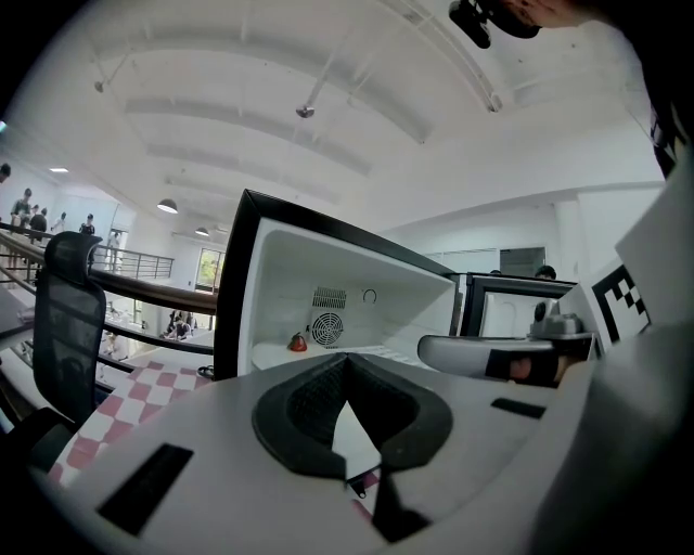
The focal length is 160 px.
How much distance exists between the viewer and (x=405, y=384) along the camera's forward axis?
65mm

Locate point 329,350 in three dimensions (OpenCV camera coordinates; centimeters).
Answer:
(-3.7, 16.2, 33.6)

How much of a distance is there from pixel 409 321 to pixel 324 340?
0.700ft

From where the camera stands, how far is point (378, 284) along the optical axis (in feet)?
1.444

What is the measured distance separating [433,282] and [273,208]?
11.19 inches

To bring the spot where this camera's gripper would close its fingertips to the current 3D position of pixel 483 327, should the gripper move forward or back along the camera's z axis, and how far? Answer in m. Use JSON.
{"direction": "forward", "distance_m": 0.141}

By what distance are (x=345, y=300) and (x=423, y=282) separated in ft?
0.641

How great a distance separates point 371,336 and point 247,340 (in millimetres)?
384

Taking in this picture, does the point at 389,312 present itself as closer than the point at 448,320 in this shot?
No

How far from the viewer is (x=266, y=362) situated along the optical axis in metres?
0.225

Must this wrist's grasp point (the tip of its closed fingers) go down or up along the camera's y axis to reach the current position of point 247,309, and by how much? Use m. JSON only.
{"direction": "up", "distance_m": 0.026}

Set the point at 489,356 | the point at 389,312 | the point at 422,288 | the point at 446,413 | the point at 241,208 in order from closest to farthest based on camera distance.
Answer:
the point at 446,413
the point at 489,356
the point at 241,208
the point at 422,288
the point at 389,312

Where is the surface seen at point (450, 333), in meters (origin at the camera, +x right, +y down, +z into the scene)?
(0.217, 0.120, 0.298)

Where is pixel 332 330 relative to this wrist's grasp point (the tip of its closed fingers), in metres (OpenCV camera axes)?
(-0.042, 0.076, 0.270)

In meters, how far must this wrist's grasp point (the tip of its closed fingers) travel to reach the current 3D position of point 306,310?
0.267

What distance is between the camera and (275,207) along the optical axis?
128mm

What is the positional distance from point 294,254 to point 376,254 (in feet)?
0.322

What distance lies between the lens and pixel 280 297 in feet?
1.078

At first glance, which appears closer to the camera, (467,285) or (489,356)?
(489,356)

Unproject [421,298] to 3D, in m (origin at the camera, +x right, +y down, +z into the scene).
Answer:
(0.178, 0.054, 0.367)

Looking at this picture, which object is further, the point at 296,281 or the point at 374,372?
the point at 296,281

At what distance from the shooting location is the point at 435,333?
1.066 ft

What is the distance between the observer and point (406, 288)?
1.298 feet

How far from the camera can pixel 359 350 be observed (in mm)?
385

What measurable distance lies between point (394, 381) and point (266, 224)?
142 mm

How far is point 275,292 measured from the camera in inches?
12.75

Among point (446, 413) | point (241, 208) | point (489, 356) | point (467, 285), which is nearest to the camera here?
point (446, 413)
